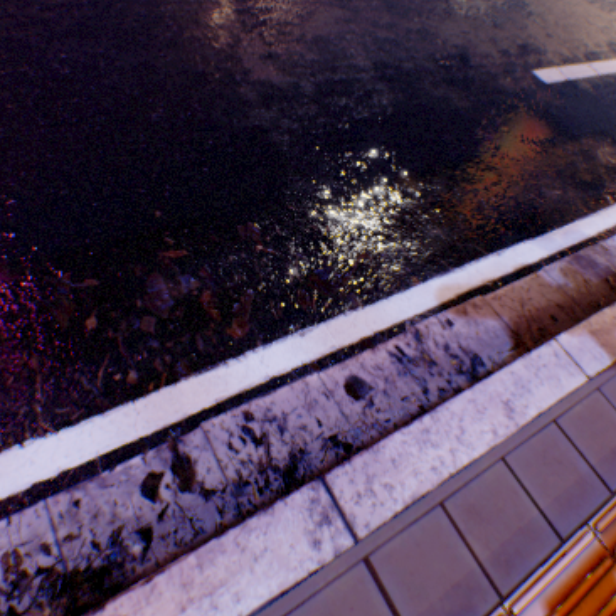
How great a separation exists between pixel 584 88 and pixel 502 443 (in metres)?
4.12

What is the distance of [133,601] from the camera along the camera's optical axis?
161cm

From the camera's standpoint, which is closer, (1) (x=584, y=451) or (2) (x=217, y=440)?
(2) (x=217, y=440)

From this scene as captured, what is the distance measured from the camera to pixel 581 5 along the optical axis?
6192 mm

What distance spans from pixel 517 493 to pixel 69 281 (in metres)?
1.95

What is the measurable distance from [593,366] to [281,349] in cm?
146

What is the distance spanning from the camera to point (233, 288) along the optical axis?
2.49 metres

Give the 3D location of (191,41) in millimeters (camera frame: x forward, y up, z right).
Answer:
(3465, 1840, -805)

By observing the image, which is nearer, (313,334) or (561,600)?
(561,600)

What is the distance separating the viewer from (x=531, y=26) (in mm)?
5348

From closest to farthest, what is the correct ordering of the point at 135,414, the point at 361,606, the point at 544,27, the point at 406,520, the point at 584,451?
the point at 361,606 → the point at 406,520 → the point at 135,414 → the point at 584,451 → the point at 544,27

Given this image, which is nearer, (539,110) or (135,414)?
(135,414)

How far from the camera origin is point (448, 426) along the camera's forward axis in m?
2.19

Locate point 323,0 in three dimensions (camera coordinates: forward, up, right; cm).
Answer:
(435, 269, 14)

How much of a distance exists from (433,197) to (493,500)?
5.99 ft

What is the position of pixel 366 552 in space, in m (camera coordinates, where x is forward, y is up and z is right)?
(1.85, -0.76, 0.18)

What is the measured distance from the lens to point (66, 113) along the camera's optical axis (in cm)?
278

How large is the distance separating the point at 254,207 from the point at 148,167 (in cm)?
59

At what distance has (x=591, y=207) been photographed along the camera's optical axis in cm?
372

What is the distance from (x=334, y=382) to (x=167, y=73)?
7.24 ft

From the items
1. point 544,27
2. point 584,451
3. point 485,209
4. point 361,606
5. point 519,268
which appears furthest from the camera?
point 544,27

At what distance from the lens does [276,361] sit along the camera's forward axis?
2363 mm

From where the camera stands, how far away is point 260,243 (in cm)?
268
